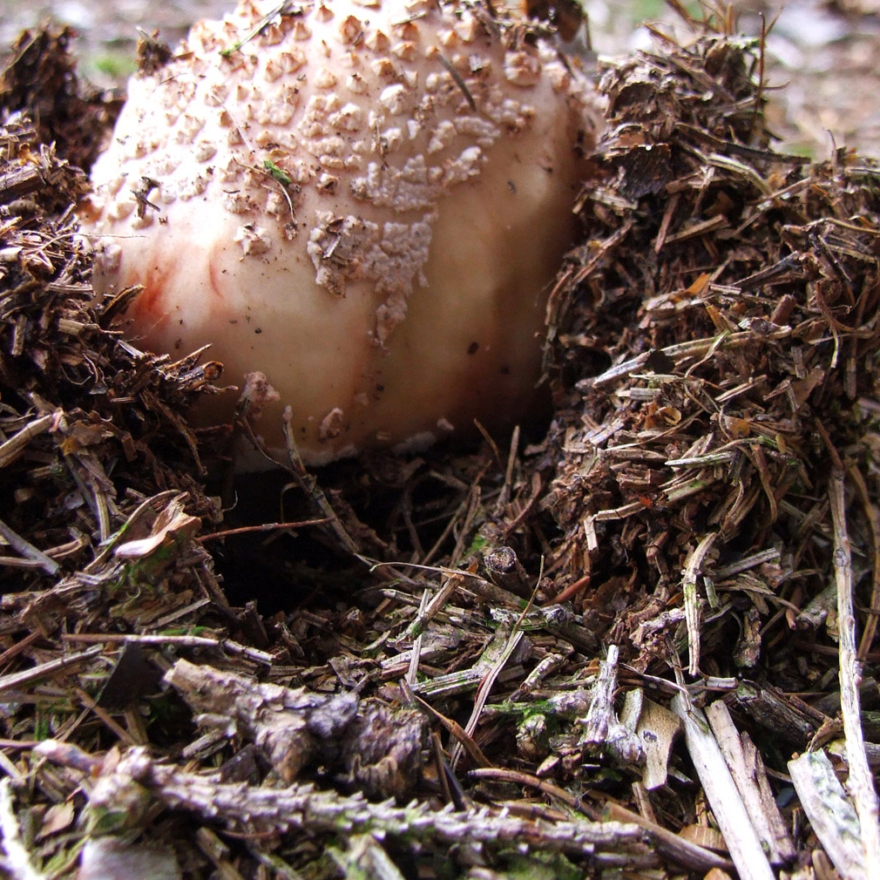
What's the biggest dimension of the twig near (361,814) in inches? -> 2.3in
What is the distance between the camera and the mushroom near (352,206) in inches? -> 6.9in
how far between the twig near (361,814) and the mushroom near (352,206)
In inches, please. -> 2.5in
